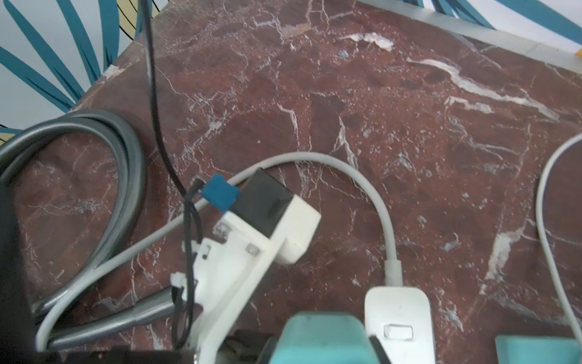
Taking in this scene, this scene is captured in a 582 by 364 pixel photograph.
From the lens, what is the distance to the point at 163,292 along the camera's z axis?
8.70 inches

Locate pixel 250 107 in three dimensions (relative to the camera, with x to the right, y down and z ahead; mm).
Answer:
(-39, -70, 292)

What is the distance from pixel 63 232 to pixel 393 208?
32.4 cm

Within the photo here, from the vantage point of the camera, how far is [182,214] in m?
0.263

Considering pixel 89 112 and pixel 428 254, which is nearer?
pixel 428 254

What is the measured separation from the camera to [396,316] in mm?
162

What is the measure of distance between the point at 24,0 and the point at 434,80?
1.520ft

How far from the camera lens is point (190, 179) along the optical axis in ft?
0.918

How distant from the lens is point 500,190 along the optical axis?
0.192 m

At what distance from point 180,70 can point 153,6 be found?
18.9cm

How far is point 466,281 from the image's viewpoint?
178 millimetres

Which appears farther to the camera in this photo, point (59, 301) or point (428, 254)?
point (59, 301)

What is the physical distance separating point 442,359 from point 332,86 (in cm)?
23.0

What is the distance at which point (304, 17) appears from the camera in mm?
319

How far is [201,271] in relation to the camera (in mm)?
137

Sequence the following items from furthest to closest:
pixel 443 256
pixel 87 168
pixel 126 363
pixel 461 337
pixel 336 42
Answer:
pixel 87 168
pixel 336 42
pixel 443 256
pixel 461 337
pixel 126 363

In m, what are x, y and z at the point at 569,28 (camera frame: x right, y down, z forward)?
(0.244, -0.126, 0.220)
